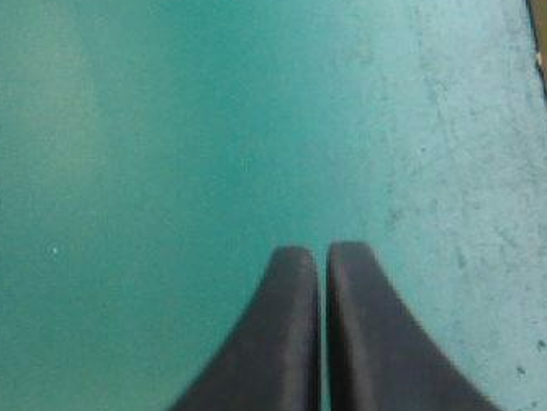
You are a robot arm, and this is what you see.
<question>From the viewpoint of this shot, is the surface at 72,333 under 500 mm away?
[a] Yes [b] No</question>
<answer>[a] Yes</answer>
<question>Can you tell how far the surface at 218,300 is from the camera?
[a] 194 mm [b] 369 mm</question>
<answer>[b] 369 mm</answer>
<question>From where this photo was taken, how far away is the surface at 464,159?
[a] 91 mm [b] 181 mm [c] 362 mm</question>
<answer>[c] 362 mm</answer>
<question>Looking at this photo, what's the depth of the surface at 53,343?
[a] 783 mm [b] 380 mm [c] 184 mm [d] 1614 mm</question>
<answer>[b] 380 mm</answer>
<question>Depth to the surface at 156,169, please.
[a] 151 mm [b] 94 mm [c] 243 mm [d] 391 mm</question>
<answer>[d] 391 mm</answer>
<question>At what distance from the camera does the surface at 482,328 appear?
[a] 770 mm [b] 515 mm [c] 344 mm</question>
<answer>[c] 344 mm</answer>
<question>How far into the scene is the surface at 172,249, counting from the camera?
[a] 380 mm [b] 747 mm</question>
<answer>[a] 380 mm</answer>
